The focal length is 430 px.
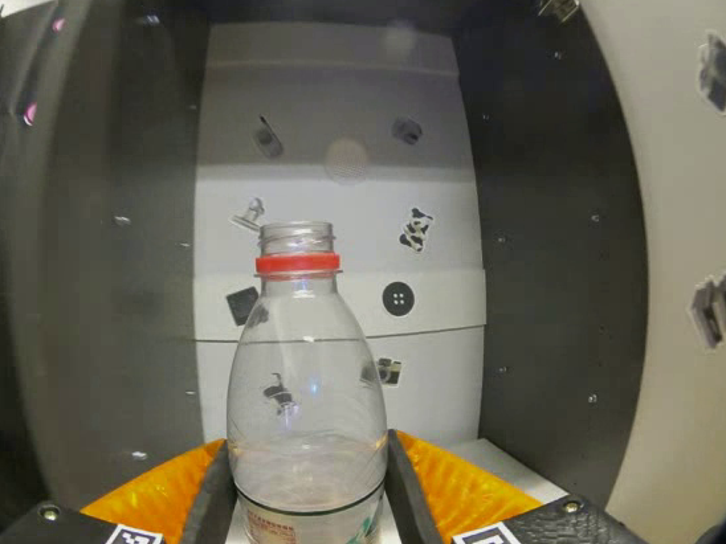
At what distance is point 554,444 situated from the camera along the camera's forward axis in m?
0.341

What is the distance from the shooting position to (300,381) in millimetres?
121

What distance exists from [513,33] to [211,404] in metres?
0.581

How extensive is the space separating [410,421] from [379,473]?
1.314ft

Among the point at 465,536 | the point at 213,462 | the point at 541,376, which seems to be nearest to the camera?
the point at 465,536

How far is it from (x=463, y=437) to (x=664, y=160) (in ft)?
1.450

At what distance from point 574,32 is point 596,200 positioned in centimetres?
16.2

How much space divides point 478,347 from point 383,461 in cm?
40.2

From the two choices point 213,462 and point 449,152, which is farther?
point 449,152

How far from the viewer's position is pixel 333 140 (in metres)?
0.481

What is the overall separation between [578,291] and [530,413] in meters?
0.158

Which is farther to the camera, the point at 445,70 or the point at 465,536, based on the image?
the point at 445,70

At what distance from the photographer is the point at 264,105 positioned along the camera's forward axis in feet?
1.502

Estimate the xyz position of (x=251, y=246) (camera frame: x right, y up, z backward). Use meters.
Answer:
(-0.125, 0.031, -0.461)

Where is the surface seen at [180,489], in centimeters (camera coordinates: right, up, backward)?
(-5.4, -8.1, -10.9)

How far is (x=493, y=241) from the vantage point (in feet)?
1.544

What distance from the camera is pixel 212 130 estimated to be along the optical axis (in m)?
0.443

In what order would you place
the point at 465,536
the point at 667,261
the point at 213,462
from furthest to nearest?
the point at 667,261
the point at 213,462
the point at 465,536

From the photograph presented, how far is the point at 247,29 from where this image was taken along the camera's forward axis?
17.35 inches

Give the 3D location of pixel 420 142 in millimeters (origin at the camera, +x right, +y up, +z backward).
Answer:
(76, 183, -506)

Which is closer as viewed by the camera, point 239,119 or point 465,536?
point 465,536

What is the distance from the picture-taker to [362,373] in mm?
130

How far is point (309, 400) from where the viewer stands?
121mm
